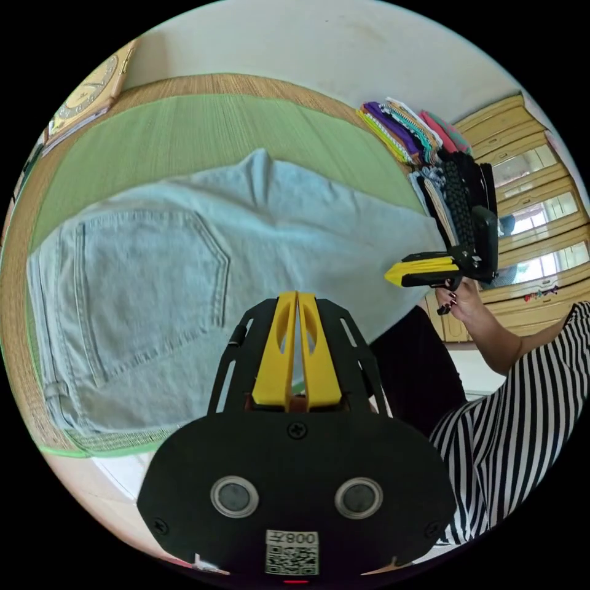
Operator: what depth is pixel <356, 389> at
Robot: Roughly 6.4 centimeters.
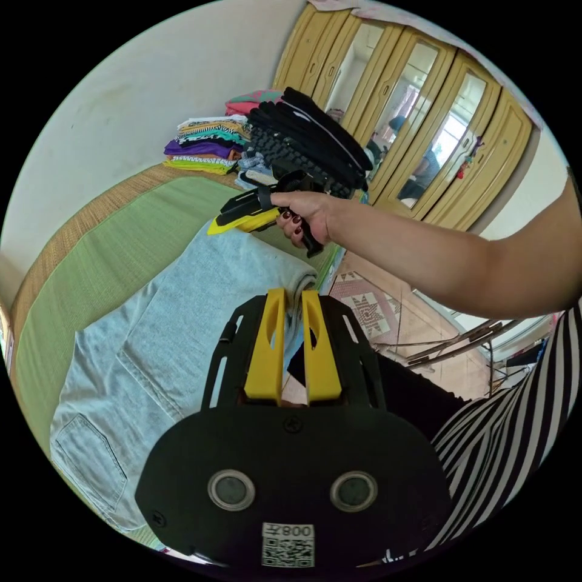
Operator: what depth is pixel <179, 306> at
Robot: Roughly 25.4 centimeters.
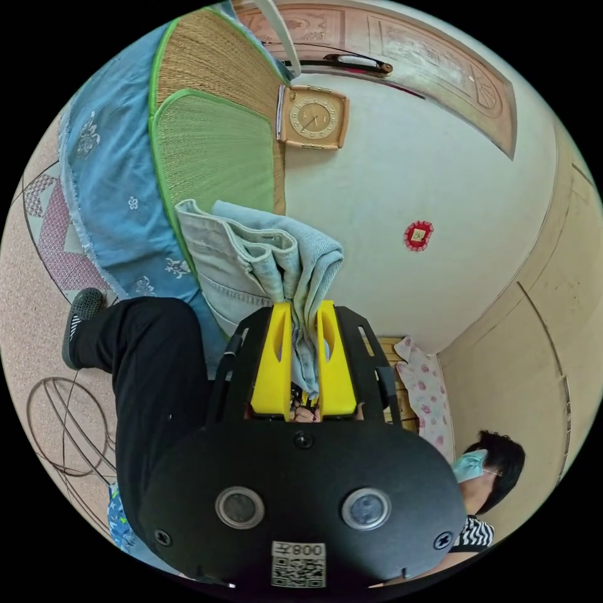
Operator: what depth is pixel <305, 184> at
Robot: Roughly 105.1 centimeters.
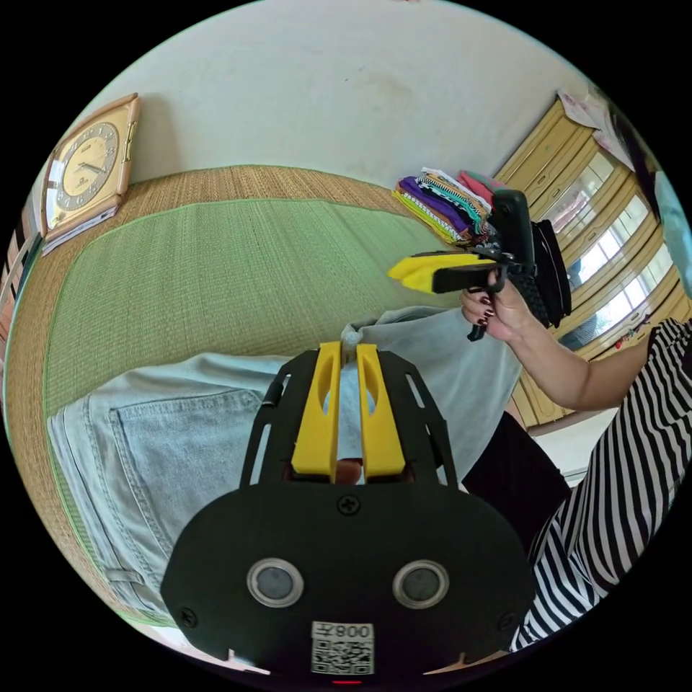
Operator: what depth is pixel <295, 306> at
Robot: Roughly 31.7 centimeters.
